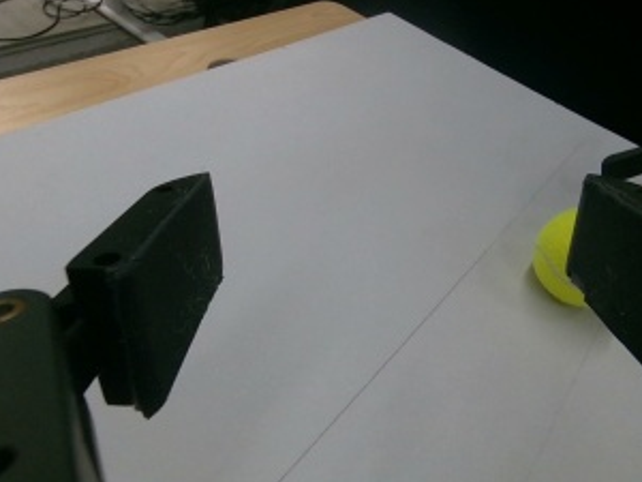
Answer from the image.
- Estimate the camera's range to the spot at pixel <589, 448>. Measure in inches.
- 9.5 inches
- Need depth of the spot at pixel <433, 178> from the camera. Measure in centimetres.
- 38.2 centimetres
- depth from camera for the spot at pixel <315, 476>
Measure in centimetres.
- 21.5 centimetres
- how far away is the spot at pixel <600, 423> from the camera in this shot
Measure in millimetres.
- 252 millimetres
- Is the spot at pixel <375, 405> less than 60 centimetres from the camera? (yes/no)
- yes
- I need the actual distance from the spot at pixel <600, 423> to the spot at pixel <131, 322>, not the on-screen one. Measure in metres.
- 0.276 metres
